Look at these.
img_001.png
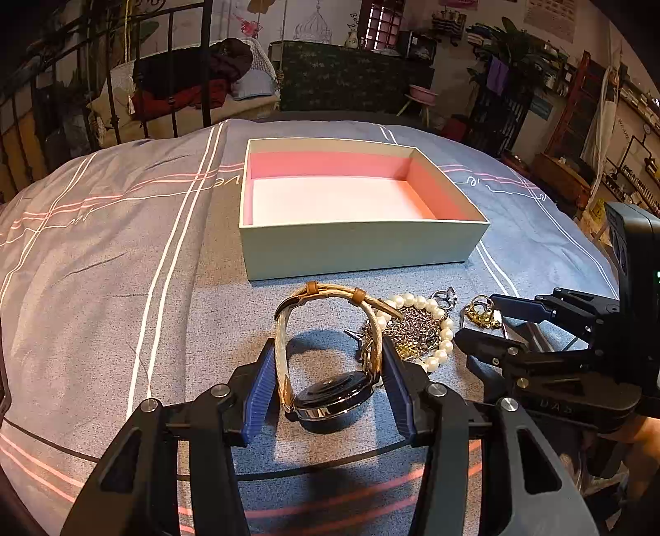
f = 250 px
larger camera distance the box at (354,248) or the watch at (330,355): the box
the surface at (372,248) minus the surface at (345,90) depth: -1868 millimetres
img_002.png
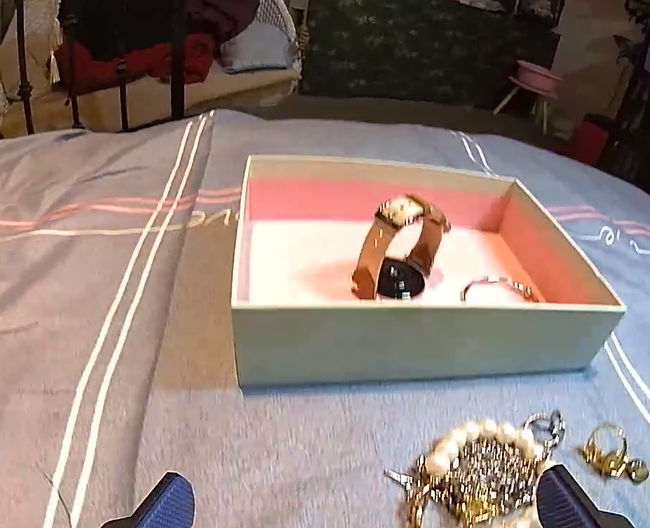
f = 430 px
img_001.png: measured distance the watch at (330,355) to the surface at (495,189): 414 millimetres
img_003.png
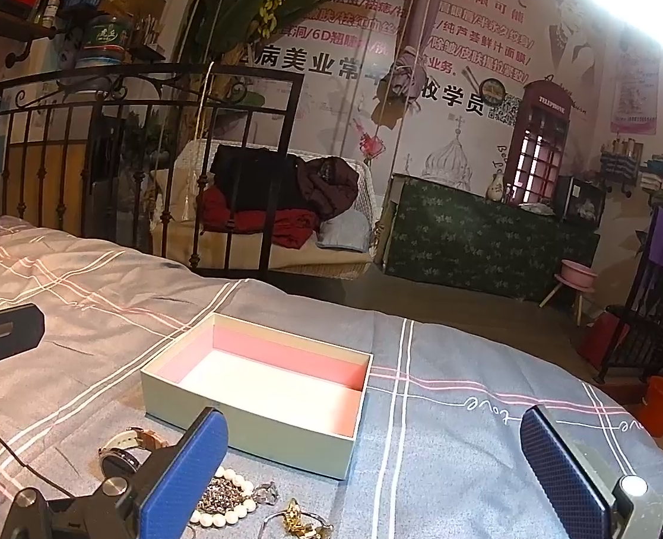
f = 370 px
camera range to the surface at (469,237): 2604 millimetres
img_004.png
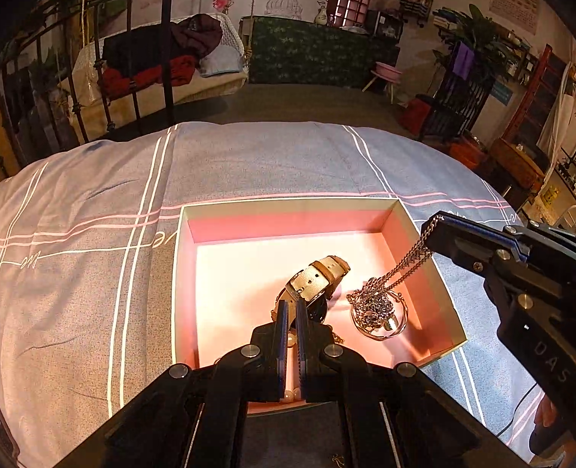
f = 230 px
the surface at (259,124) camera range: 370 millimetres
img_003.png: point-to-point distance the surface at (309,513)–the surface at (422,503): 97 millimetres
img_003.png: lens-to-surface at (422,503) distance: 252 millimetres
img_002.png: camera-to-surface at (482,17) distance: 2403 millimetres
